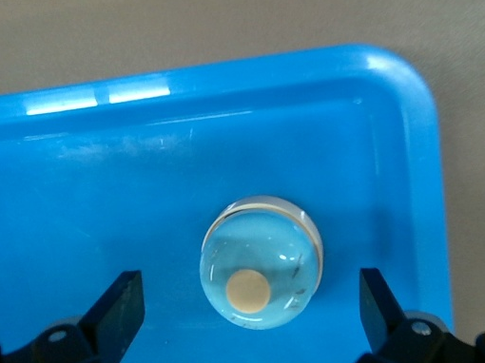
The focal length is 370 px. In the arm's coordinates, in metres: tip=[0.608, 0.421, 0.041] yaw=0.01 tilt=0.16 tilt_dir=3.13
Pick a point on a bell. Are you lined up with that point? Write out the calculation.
Bell: pixel (260, 261)
Spot straight below the gripper: (250, 275)
Offset right in the image: about 0.003 m
Offset up in the image: about 0.005 m
Image right, in the arm's axes = (cos(yaw), sin(yaw)) = (cos(0.01), sin(0.01)) = (1.000, 0.010)
Image up, in the arm's axes = (-sin(yaw), cos(yaw)) = (-0.010, 1.000)
Move = offset right * image right + offset up * image up = 0.003 * (1.000, 0.010) + 0.005 * (-0.010, 1.000) = (0.003, 0.005) m
Goal = tip + move = (0.608, 0.421) + (0.003, 0.005) = (0.611, 0.426) m
Length of the move = sqrt(0.003^2 + 0.005^2) = 0.006 m
Lined up (within 0.02 m)? 0.006 < 0.02, so yes
